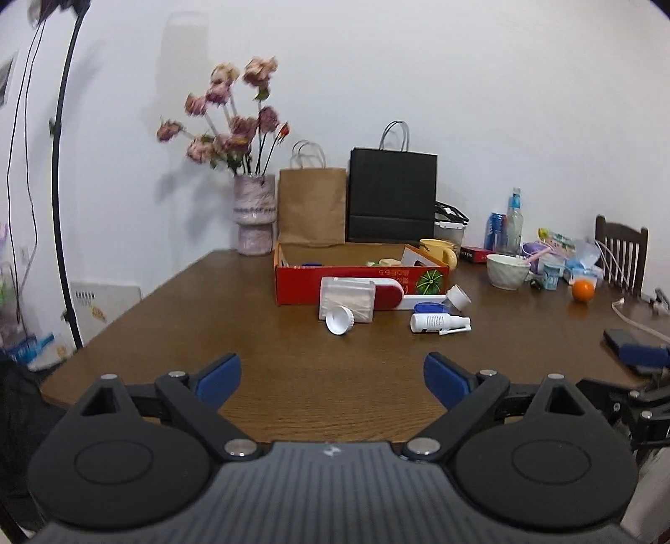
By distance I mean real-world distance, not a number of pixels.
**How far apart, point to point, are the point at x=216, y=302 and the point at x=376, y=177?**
Around 56.5 cm.

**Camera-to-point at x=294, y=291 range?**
Around 54.0 cm.

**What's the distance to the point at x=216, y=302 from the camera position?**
Around 54.3 cm.

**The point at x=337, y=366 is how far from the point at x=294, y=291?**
Around 20.4 cm.

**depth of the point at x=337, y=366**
Around 37.0 cm.

